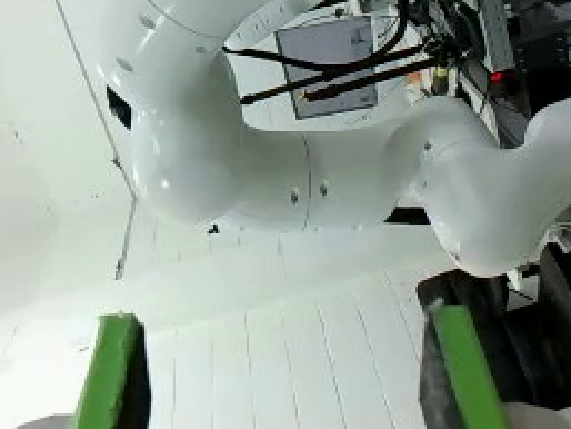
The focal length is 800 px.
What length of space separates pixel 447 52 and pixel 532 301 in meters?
1.20

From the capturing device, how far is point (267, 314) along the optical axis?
3.99 m

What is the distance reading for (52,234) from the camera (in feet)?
16.72

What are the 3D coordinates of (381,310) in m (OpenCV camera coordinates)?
(0.458, 0.461, 3.837)

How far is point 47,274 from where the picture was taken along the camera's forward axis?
15.409 feet

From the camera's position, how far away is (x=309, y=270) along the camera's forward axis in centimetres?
423.5

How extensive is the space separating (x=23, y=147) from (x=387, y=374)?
2.84 m

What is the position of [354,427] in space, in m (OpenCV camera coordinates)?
(0.285, 0.878, 3.230)

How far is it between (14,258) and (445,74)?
11.418 ft

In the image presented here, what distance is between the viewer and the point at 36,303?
14.614ft

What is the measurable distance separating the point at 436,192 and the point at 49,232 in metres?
4.66

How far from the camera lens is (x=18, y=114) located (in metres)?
4.87

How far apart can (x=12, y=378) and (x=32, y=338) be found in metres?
0.32

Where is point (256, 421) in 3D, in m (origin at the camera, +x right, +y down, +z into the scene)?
(-0.118, 0.884, 3.370)

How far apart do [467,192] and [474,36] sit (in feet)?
4.32

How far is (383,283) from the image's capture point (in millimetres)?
4011

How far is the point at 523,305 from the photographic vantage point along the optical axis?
3.00 m

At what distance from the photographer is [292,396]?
3.46m
